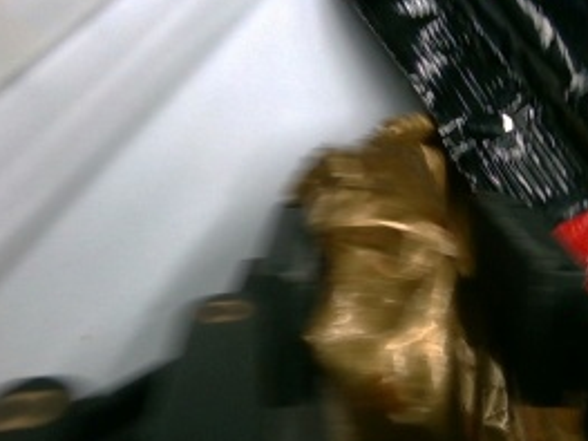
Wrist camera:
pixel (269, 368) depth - 6.8 cm
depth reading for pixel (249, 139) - 12.6 cm
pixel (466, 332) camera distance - 7.9 cm
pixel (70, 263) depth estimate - 10.7 cm
